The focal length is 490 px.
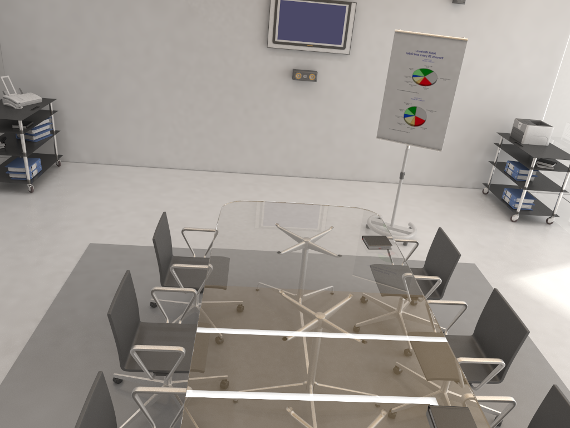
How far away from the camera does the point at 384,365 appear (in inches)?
98.1

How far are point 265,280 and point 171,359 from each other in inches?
28.7

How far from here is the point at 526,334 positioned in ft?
8.96

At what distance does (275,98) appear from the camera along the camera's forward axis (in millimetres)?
6282

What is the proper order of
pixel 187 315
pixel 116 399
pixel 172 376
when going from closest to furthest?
pixel 116 399, pixel 172 376, pixel 187 315

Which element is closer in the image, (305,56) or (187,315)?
(187,315)

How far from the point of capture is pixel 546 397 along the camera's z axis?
239 cm

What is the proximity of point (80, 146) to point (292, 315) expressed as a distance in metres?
4.76

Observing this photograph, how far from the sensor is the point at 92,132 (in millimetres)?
6365

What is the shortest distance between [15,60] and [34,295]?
3.45 m

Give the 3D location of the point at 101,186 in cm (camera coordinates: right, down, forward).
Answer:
(-220, -32, 590)

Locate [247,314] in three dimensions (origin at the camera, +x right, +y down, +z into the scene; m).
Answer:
(-0.21, 0.56, 2.77)

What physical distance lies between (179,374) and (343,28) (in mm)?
4426

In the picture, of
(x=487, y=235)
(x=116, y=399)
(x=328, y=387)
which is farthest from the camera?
(x=487, y=235)

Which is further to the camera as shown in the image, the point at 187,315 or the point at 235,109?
the point at 235,109

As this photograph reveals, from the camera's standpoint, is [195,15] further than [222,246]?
Yes

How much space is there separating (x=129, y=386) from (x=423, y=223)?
151 inches

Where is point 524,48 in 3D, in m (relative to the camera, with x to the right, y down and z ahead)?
(2.98, -2.06, 6.16)

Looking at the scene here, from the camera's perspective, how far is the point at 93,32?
5845mm

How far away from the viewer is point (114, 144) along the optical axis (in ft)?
21.1

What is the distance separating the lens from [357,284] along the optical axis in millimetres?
3144

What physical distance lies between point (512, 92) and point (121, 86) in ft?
16.4

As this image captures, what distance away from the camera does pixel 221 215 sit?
12.7 feet
